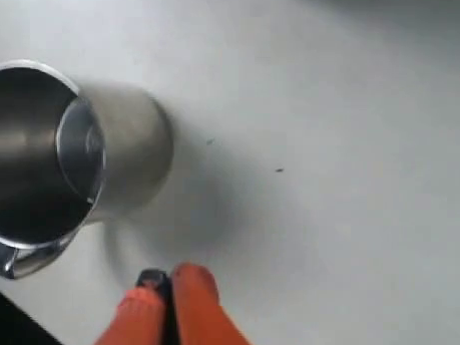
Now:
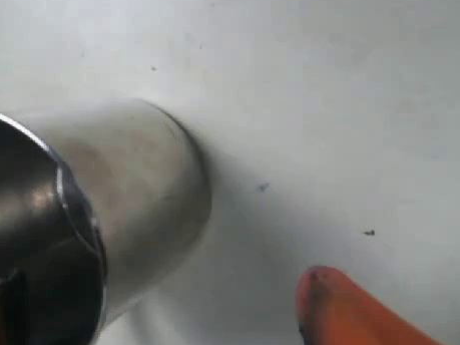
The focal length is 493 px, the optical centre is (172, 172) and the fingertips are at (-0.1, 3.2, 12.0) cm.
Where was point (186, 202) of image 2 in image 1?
[157, 149]
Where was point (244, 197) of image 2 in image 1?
[197, 149]
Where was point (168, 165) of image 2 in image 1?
[148, 124]
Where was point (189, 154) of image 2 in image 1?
[160, 119]
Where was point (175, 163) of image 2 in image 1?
[151, 124]
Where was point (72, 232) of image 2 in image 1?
[60, 171]
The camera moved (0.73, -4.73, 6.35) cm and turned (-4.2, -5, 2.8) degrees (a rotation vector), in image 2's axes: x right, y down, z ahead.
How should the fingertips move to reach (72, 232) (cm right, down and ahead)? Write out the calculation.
In image 1: (60, 171)
Lens distortion: small
Corrected for the turn = (60, 171) rotated by (4.2, 5, -2.8) degrees = (103, 139)
Shift in y = 139 - 232 = -93 px
Pixels from centre = 139 - 172 = -33 px
Depth = (focal length * move down - pixels from centre * move ahead) / shift = (493 * (-4.73) - (-33) * 6.35) / (-93) = (-2331.89 - (-209.55)) / (-93) = -2122.34 / (-93) = 22.8 cm
Right of the camera = (x - centre x) * depth / focal length = (72 - 172) * 22.8 / 493 = -4.6 cm
Down from the camera = (y - centre y) * depth / focal length = (232 - 172) * 22.8 / 493 = 2.8 cm
From the fingertips = (right, down, depth) - fingertips = (-4.6, 2.8, 22.8) - (-0.1, 3.2, 12.0) = (-4.5, -0.4, 10.8) cm
Between the fingers? no
